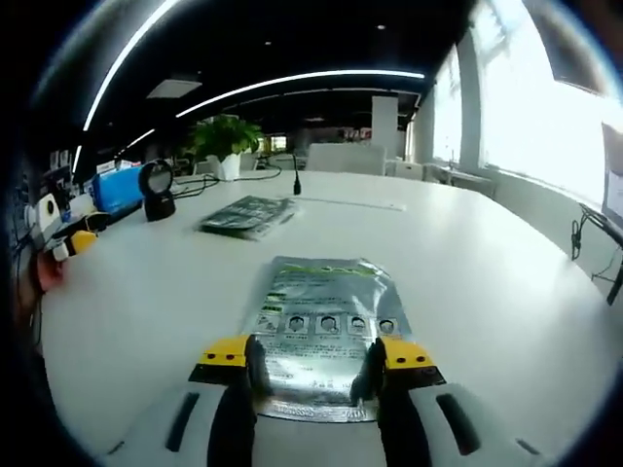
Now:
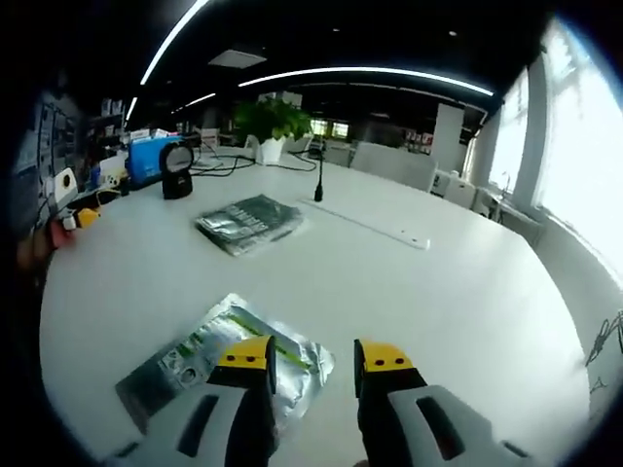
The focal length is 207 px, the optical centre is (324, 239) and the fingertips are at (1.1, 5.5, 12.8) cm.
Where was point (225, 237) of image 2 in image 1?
[239, 227]
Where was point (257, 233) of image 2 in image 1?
[265, 220]
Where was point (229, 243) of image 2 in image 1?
[246, 230]
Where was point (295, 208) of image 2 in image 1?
[287, 199]
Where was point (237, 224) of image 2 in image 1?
[243, 217]
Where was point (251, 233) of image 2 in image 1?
[260, 220]
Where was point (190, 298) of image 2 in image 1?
[231, 283]
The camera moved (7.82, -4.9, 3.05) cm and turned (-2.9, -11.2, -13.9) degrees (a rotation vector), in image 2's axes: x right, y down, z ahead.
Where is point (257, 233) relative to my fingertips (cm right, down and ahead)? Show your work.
Same point in image 1: (265, 220)
Lens distortion: small
Corrected for the turn = (265, 220) rotated by (2.9, 11.2, 13.9) degrees = (314, 202)
Parallax in x = 314 - 257 = 57 px
Pixels from centre = 314 - 324 = -10 px
Depth = (focal length * move right - pixels from centre * move ahead) / parallax = (207 * 7.82 - (-10) * 3.05) / 57 = (1618.74 - (-30.5)) / 57 = 1649.24 / 57 = 28.9 cm
Right of the camera ≈ -9.7 cm
Down from the camera ≈ -0.8 cm
From the fingertips = (right, down, depth) - fingertips = (-9.7, -0.8, 28.9) - (1.1, 5.5, 12.8) = (-10.8, -6.3, 16.1) cm
If I closed now, would that point be between the fingertips? no
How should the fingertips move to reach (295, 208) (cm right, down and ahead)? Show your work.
Same point in image 1: (287, 199)
Lens distortion: small
Corrected for the turn = (287, 199) rotated by (2.9, 11.2, 13.9) degrees = (339, 186)
Parallax in x = 339 - 295 = 44 px
Pixels from centre = 339 - 324 = 15 px
Depth = (focal length * move right - pixels from centre * move ahead) / parallax = (207 * 7.82 - 15 * 3.05) / 44 = (1618.74 - 45.75) / 44 = 1572.99 / 44 = 35.7 cm
Right of the camera ≈ -5.0 cm
Down from the camera ≈ -5.5 cm
From the fingertips = (right, down, depth) - fingertips = (-5.0, -5.5, 35.7) - (1.1, 5.5, 12.8) = (-6.1, -11.0, 22.9) cm
If I closed now, would that point be between the fingertips? no
